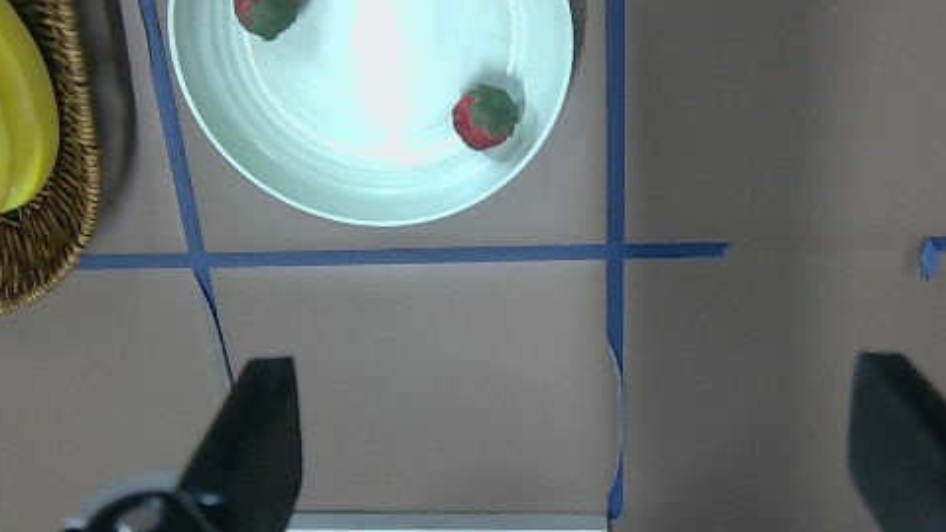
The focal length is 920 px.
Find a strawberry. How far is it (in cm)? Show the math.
Location: (483, 115)
Edge pixels: (463, 139), (507, 95)
Apparent size = √((507 − 463)² + (139 − 95)²) = 62 px
True size ≈ 3.1 cm
Depth = focal length × true size / apparent size = 920 × 3.1 / 62 = 46.0 cm
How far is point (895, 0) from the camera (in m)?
0.451
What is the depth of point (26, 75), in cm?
44.8
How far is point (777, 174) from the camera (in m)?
0.491
